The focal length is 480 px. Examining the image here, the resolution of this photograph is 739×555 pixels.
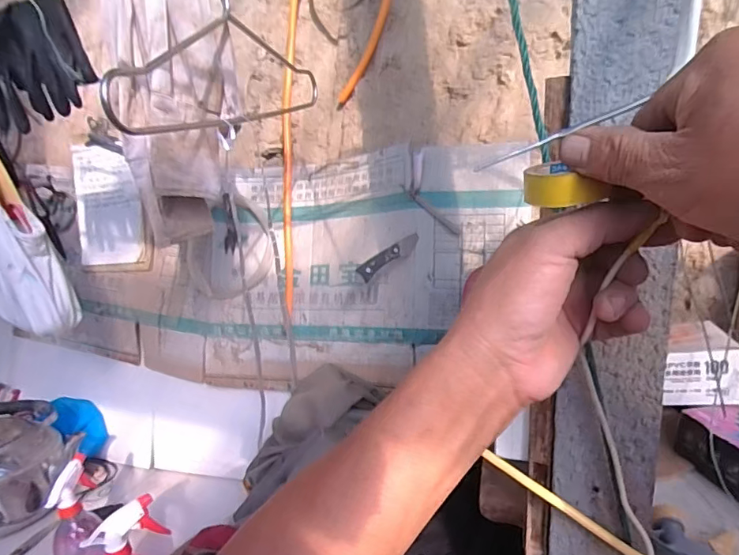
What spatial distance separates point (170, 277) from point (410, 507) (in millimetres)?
919

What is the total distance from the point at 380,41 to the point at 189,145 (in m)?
0.468

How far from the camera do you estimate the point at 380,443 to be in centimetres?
25.1

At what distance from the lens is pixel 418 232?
815 mm

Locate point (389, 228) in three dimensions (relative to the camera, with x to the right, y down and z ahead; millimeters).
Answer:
(34, -83, 843)

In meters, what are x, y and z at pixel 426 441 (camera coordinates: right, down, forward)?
(0.030, 0.087, 0.246)

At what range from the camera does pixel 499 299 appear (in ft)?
0.799

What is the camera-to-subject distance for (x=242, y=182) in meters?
0.970

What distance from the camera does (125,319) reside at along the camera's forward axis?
1076 mm

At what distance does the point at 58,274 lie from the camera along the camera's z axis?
2.601ft

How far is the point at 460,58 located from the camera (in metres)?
0.861

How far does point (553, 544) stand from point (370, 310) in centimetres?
51.1

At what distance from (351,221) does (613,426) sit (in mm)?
618

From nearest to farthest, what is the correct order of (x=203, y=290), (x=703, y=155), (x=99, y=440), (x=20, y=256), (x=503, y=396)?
(x=703, y=155) < (x=503, y=396) < (x=20, y=256) < (x=203, y=290) < (x=99, y=440)

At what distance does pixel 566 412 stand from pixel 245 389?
71.7 cm

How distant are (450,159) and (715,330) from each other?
0.450m

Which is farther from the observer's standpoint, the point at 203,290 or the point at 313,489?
the point at 203,290

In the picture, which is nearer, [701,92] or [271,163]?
[701,92]

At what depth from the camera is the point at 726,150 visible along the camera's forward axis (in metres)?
0.171

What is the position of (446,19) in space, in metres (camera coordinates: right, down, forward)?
(0.135, -0.451, 0.879)

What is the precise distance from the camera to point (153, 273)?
105.9cm

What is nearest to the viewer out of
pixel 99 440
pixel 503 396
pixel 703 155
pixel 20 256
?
pixel 703 155

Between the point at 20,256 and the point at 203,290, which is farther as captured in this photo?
the point at 203,290
